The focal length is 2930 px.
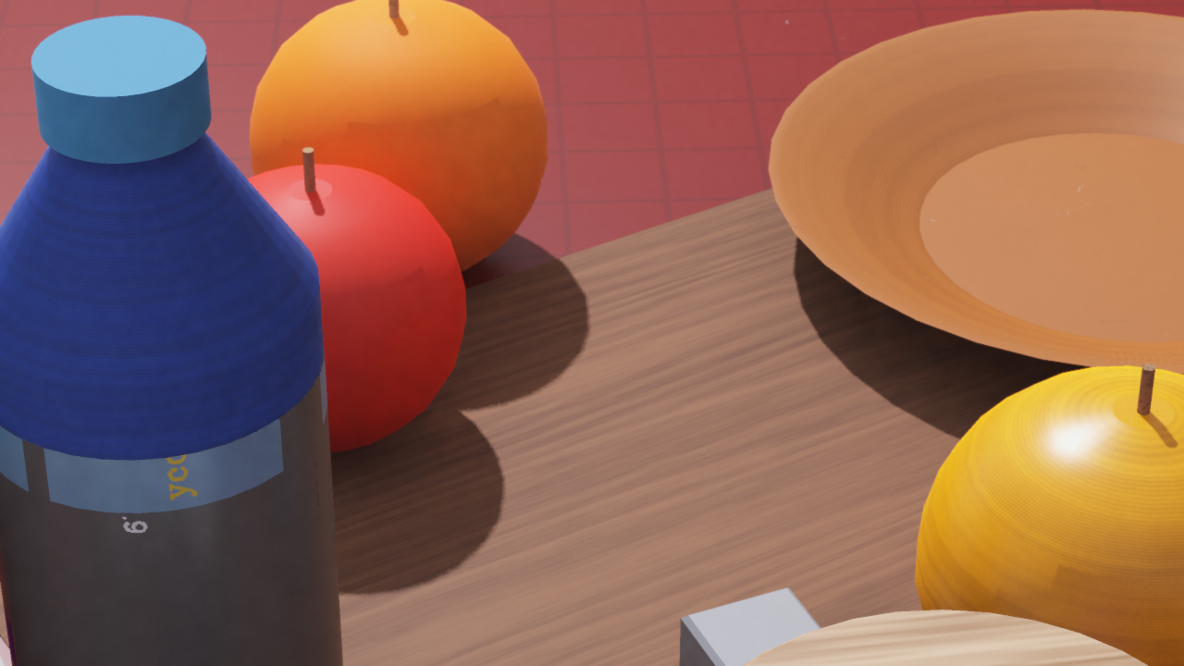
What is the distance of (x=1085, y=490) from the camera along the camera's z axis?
545mm

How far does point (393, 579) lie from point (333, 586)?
7.2cm

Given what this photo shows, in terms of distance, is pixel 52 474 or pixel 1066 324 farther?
pixel 1066 324

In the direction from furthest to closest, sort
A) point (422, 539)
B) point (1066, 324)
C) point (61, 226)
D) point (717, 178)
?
point (717, 178), point (1066, 324), point (422, 539), point (61, 226)

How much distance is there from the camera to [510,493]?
663 mm

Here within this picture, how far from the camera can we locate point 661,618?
625 millimetres

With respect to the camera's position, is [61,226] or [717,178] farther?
[717,178]

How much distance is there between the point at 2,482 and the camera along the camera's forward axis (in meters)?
0.53

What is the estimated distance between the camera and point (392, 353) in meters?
0.64

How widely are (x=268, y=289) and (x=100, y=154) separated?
0.04m

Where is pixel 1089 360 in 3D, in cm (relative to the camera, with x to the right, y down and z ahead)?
(11.4, 0.6, 66.9)

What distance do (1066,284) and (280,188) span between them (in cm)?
20.3

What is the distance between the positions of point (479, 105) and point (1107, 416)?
0.664ft

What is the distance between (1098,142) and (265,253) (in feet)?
1.10

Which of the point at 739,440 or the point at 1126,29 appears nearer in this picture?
the point at 739,440

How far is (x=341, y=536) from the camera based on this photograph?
64.9 centimetres

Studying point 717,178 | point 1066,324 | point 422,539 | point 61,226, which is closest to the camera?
point 61,226

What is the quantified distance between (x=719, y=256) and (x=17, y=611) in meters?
0.25

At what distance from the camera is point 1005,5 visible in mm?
867

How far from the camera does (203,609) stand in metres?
0.53

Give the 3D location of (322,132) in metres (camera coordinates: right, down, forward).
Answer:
(-0.064, -0.048, 0.696)

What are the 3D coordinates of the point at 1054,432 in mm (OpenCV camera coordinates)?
(88, 19, 556)

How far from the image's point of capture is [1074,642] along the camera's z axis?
39.7cm
